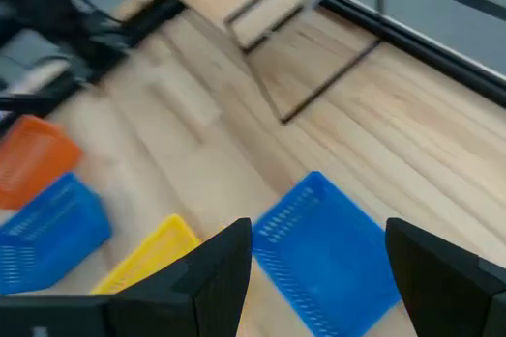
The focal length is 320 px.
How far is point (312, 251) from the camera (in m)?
0.372
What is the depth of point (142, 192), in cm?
48.4
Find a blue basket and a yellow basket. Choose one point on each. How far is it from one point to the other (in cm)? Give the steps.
Blue basket: pixel (318, 239), depth ~ 37.5 cm
Yellow basket: pixel (170, 242), depth ~ 39.4 cm
Offset across the image ~ 18.5 cm
Depth offset = 39.4 - 37.5 = 1.9 cm
Straight-line distance = sqrt(offset across the image**2 + depth offset**2) = sqrt(18.5**2 + 1.9**2) = 18.6 cm
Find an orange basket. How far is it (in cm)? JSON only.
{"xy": [41, 160], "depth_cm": 50.1}
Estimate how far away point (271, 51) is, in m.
0.535
